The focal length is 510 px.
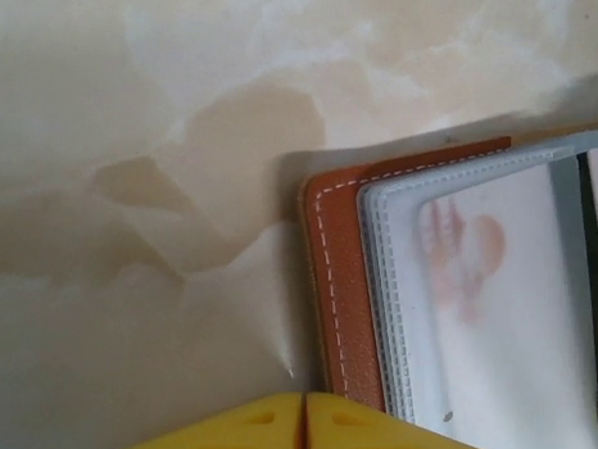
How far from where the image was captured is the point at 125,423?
0.256 feet

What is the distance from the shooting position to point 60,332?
7.2 cm

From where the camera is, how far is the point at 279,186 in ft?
0.29

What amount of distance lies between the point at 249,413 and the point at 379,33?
0.239 feet

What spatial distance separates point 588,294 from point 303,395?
7.0cm

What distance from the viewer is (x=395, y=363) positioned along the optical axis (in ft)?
0.30

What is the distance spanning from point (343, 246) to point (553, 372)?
6.0 centimetres

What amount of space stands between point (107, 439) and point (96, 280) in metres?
0.03

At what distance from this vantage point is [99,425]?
76 millimetres

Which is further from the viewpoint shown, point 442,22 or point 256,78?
point 442,22

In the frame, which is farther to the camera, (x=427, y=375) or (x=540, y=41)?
(x=540, y=41)

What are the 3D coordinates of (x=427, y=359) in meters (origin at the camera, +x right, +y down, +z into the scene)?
(0.024, 0.025, 0.093)

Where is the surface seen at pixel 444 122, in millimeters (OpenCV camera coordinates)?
(31, -22, 108)

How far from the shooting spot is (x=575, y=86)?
0.428ft

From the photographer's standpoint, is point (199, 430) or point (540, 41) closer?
point (199, 430)

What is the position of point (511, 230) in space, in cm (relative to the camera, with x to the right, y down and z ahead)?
(4.2, 0.1, 10.0)

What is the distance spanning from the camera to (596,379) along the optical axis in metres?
0.12

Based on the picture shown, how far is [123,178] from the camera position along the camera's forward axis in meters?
0.07

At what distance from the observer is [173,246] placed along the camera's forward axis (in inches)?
3.15

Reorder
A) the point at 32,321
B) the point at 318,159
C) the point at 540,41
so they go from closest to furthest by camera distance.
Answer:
the point at 32,321, the point at 318,159, the point at 540,41

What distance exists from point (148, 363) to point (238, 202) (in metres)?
0.03

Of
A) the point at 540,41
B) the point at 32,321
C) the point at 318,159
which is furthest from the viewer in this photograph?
the point at 540,41
